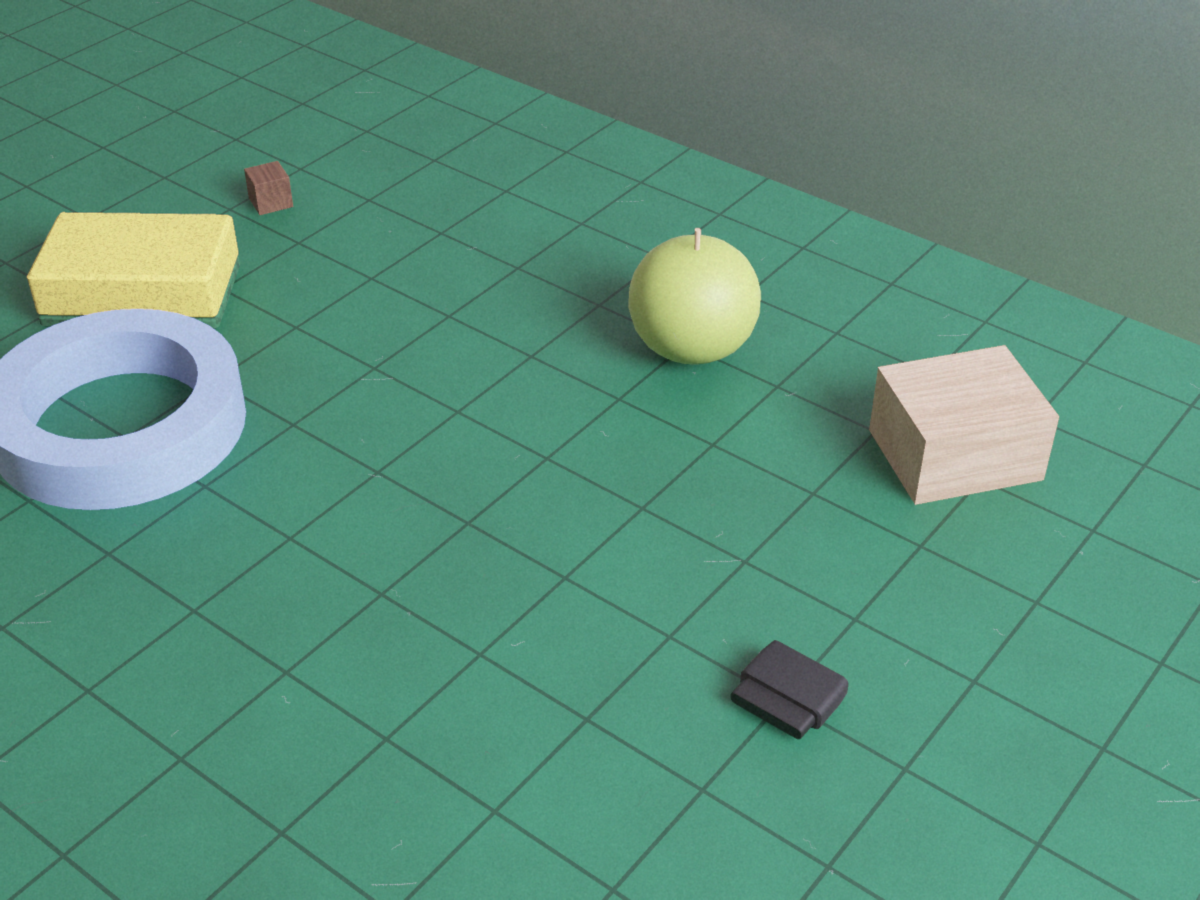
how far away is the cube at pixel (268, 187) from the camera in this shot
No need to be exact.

I'd estimate 843 mm.

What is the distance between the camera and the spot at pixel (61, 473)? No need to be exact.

Roughly 666 mm from the viewpoint.

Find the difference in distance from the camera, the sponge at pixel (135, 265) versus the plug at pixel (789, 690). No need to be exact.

173 mm.

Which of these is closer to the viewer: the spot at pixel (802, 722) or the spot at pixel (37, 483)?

The spot at pixel (802, 722) is closer to the camera.

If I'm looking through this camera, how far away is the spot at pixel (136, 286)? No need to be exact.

Roughly 759 mm.

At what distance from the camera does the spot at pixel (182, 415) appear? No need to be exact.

I'd estimate 688 mm.

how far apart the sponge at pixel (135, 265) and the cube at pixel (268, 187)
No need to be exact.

Roughly 106 mm.

